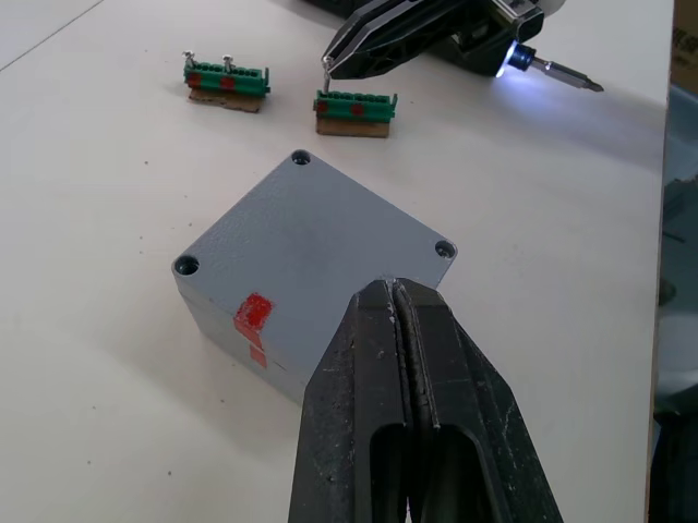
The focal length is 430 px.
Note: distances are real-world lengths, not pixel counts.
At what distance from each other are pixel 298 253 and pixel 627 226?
216 millimetres

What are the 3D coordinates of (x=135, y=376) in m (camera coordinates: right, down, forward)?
(-0.088, 0.048, 0.175)

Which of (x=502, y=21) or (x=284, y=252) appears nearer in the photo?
(x=284, y=252)

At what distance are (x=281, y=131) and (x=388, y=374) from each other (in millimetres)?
220

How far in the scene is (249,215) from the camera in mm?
155

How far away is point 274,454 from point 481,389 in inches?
5.03

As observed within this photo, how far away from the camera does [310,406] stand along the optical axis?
64 millimetres

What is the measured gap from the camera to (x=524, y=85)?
0.310 m

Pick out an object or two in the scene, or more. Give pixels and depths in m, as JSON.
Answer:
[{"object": "lid", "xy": [311, 229], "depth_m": 0.156}]

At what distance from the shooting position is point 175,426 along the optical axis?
0.168 meters

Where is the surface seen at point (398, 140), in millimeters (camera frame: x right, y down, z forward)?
(30, -74, 264)

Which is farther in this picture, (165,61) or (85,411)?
(165,61)

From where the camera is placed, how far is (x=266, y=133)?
254 millimetres

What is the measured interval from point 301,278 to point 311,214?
27 mm

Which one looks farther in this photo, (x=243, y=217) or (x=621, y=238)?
(x=621, y=238)

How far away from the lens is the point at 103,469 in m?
0.159

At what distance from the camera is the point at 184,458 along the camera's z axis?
16.3 cm

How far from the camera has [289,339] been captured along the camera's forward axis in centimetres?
13.4
